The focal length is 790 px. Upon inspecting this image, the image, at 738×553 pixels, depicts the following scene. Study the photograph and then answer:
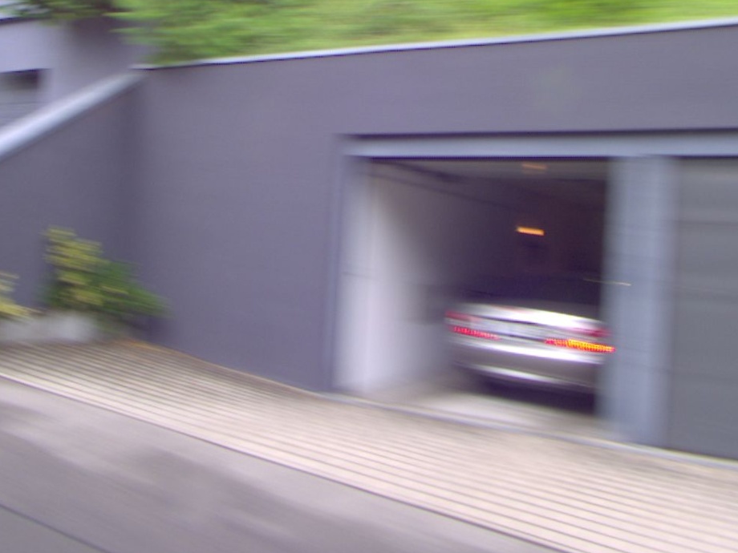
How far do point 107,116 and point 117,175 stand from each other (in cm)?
64

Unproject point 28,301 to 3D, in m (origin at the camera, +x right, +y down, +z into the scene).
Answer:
(-3.32, 0.24, 7.70)

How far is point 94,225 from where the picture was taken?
334 inches

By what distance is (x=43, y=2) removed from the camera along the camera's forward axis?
938 centimetres

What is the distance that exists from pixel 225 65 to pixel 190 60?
0.64 m

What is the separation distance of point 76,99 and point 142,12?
1.14 m

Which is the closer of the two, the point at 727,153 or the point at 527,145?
the point at 727,153

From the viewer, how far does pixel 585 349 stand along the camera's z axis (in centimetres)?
727

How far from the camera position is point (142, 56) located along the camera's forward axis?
9295mm

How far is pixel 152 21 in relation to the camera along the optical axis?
8.50 meters

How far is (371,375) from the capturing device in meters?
8.41

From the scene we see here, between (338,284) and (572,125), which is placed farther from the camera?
(338,284)

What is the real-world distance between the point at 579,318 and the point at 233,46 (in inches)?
186

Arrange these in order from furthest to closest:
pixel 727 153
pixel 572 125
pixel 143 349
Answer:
1. pixel 143 349
2. pixel 572 125
3. pixel 727 153

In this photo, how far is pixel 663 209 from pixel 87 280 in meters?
5.63

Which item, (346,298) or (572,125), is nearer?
(572,125)

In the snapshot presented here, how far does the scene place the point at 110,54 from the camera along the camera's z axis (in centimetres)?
971

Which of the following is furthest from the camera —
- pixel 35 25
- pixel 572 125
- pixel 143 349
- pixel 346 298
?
pixel 35 25

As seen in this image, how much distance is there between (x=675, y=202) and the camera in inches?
248

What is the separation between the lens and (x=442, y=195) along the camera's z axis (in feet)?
32.2

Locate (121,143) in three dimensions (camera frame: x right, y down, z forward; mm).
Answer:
(-2788, -1438, 8817)

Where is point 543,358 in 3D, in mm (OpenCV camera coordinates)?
(1609, 727, 7373)

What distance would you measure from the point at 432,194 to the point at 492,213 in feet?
6.73
